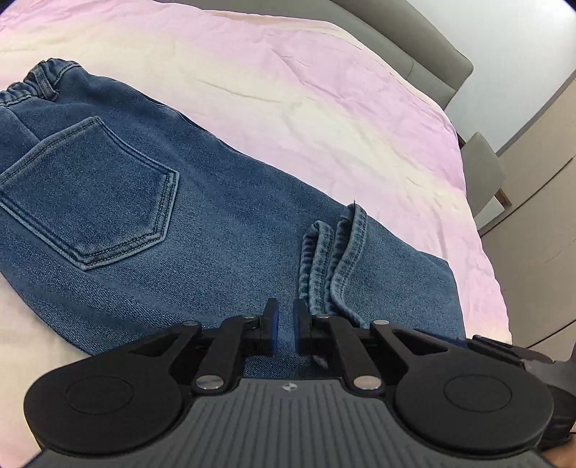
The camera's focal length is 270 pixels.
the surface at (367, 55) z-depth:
732 millimeters
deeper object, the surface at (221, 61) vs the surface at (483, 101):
the surface at (483, 101)
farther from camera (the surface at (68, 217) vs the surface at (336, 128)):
the surface at (336, 128)
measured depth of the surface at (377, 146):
568 millimeters
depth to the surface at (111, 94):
225 millimeters
